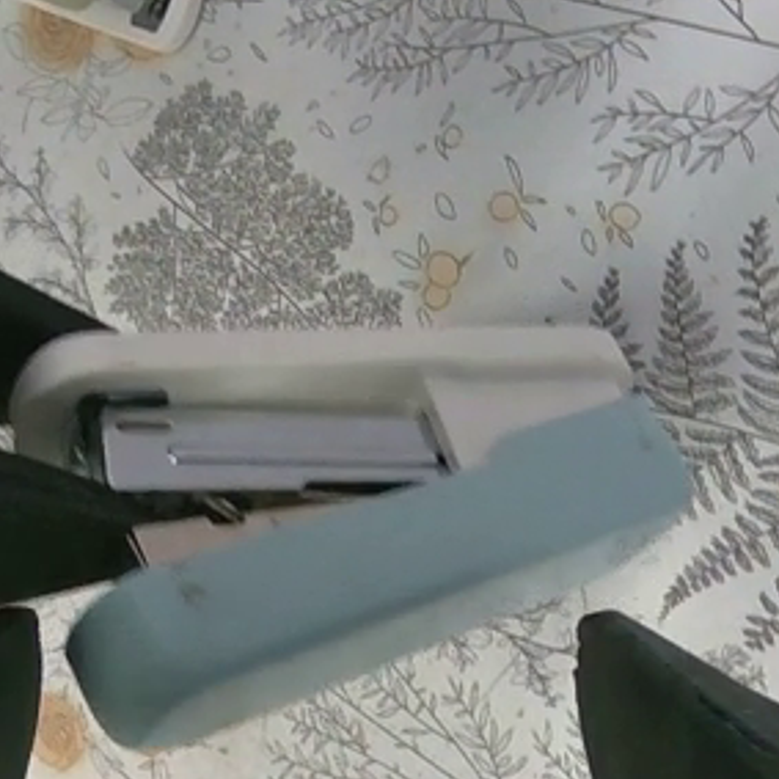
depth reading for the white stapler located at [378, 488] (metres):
0.162
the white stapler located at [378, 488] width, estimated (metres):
0.050
